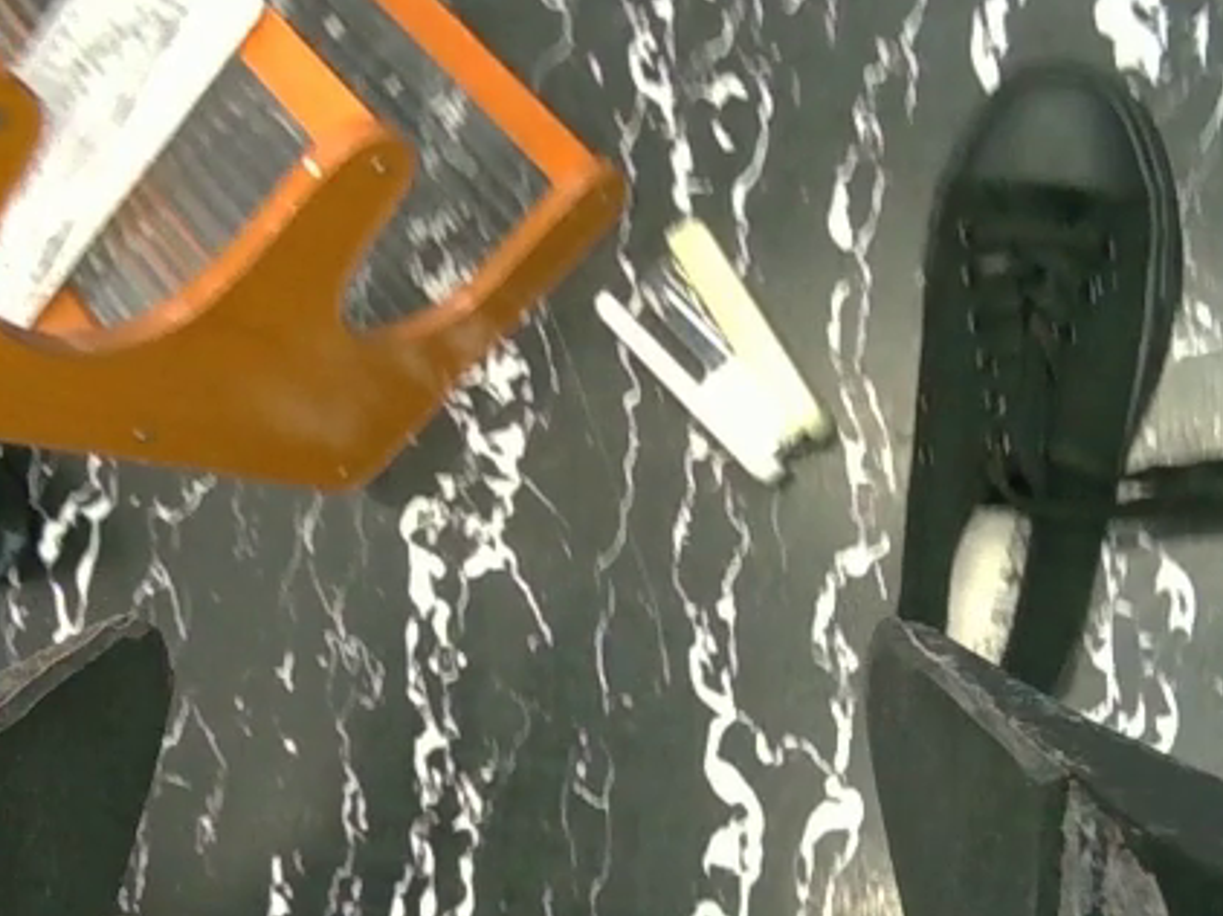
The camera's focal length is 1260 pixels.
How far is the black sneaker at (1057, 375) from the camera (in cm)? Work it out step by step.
Physical span ≈ 8.1 cm
Edge pixels: (921, 353), (1150, 391)
Span in pixels = √((1150 - 921)² + (391 - 353)²) = 232 px
Distance = focal length × physical span / span in pixels = 1260 × 8.1 / 232 = 44.0 cm
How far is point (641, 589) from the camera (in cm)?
53.4
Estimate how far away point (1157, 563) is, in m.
0.46
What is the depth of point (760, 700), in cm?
51.1
